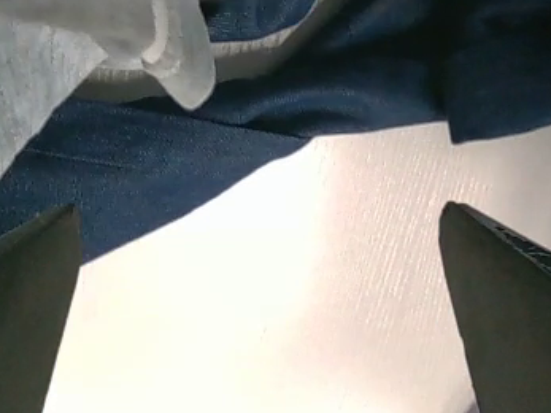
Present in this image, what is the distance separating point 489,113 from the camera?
1.003 ft

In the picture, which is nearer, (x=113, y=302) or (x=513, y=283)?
(x=513, y=283)

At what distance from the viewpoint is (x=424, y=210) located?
369 millimetres

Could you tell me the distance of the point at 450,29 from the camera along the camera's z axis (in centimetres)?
30.6

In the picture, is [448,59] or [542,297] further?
[448,59]

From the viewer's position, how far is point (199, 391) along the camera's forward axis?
0.357m

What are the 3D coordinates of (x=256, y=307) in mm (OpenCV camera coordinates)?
(-11, 55, 350)

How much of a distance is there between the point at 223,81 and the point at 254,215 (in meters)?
0.076

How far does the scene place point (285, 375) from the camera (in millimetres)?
376

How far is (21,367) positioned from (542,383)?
91mm

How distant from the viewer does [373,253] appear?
0.367m

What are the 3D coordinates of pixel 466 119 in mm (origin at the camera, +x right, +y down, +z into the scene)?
(95, -43, 306)

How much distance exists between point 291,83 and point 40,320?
17.9 centimetres

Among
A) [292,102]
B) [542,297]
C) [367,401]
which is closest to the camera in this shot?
[542,297]

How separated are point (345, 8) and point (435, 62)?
0.054 meters

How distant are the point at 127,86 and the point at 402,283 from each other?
0.208m

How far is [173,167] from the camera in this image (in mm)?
268

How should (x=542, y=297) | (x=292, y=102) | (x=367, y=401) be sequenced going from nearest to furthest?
(x=542, y=297) → (x=292, y=102) → (x=367, y=401)

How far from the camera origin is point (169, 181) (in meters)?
0.273

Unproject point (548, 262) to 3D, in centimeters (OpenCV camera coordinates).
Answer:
(4.4, 0.9, 10.2)

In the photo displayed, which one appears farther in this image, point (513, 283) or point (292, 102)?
point (292, 102)

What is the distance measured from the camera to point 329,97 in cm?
28.4

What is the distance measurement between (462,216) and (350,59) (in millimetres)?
175
